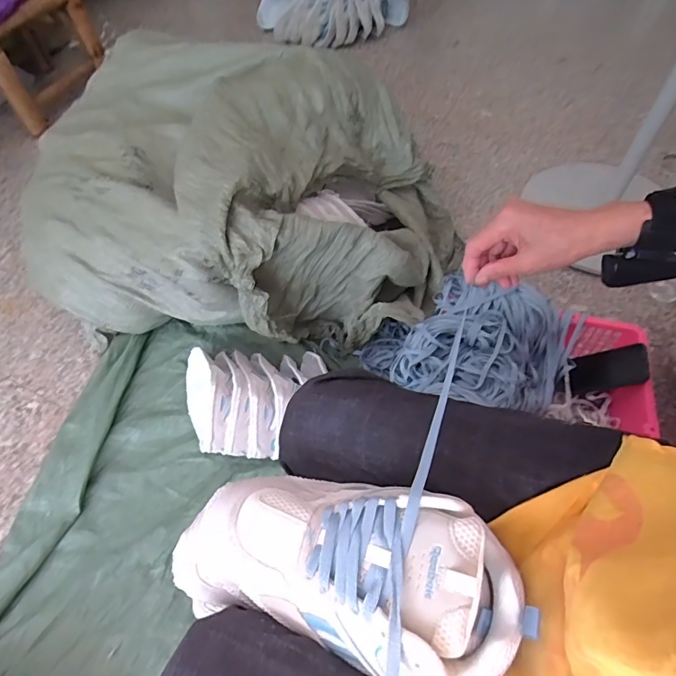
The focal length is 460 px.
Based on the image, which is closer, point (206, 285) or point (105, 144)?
point (206, 285)

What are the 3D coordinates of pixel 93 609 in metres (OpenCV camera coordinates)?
(-0.375, 0.416, 0.704)

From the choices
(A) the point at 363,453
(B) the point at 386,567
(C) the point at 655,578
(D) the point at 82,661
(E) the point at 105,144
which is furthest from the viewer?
(E) the point at 105,144

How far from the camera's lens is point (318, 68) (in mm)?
910

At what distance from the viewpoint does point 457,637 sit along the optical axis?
0.919ft

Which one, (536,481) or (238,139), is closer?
(536,481)

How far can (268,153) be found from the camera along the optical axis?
784 mm

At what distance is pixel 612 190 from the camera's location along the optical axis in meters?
1.369

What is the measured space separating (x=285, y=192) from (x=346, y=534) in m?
0.603

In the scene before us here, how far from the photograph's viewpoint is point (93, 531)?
0.766 metres

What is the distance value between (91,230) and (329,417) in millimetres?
657

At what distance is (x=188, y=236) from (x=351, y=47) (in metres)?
1.312

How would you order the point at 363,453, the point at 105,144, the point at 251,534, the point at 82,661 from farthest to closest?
the point at 105,144, the point at 82,661, the point at 363,453, the point at 251,534

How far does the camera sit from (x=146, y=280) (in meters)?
0.825

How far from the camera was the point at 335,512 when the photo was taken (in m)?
0.338

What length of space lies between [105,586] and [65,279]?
53.8 centimetres

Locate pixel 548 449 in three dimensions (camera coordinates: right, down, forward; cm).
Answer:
(17.4, 9.2, 38.0)

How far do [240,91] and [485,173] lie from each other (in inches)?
33.19

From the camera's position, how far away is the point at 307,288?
0.847m

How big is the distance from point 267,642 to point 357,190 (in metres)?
0.889

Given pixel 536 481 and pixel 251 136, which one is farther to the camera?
pixel 251 136

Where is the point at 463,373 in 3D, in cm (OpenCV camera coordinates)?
(20.7, 5.9, 76.0)

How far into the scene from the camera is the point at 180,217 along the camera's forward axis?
2.411 ft
